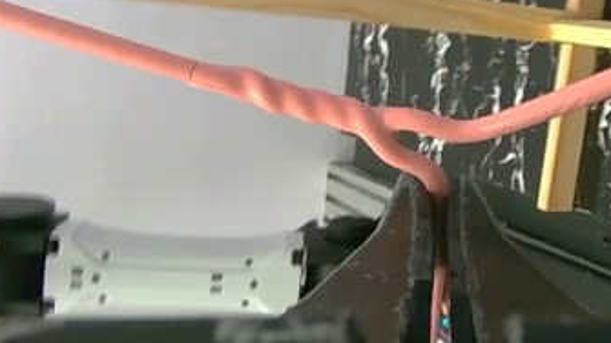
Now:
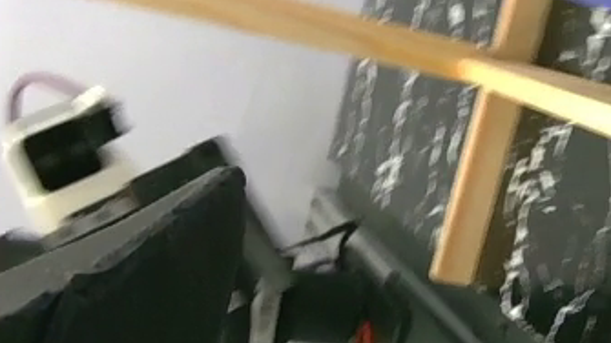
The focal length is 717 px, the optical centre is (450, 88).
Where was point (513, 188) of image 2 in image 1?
[604, 124]
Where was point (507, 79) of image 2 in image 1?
[610, 34]
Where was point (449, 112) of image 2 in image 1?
[507, 70]
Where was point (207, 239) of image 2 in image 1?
on the gripper
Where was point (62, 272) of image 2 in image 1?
on the gripper
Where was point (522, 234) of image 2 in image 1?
out of view
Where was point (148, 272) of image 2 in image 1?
on the gripper
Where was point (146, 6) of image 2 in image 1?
[308, 12]
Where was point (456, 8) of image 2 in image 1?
out of view
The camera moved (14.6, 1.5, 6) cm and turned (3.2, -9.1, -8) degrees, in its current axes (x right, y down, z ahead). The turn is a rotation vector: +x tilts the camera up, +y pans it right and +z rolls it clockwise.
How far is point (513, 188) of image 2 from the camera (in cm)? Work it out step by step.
Same point in image 1: (604, 124)
Lens distortion: small
With the camera's turn undone = (604, 124) rotated by (-3.2, 9.1, 8) degrees = (719, 197)
Disparity in x = 719 - 513 = 206 px
Pixels from centre = 719 - 450 = 269 px
Depth = (focal length · move right - pixels from centre · move ahead) / disparity = (717 · 14.6 - 269 · 6) / 206 = (10468.2 - 1614) / 206 = 8854.2 / 206 = 43.0 cm
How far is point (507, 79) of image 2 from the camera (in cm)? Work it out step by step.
Same point in image 1: (610, 34)
Lens distortion: small
With the camera's turn undone = (610, 34) rotated by (-3.2, 9.1, 8) degrees = (738, 104)
Disparity in x = 738 - 507 = 231 px
Pixels from centre = 738 - 450 = 288 px
Depth = (focal length · move right - pixels from centre · move ahead) / disparity = (717 · 14.6 - 288 · 6) / 231 = (10468.2 - 1728) / 231 = 8740.2 / 231 = 37.8 cm
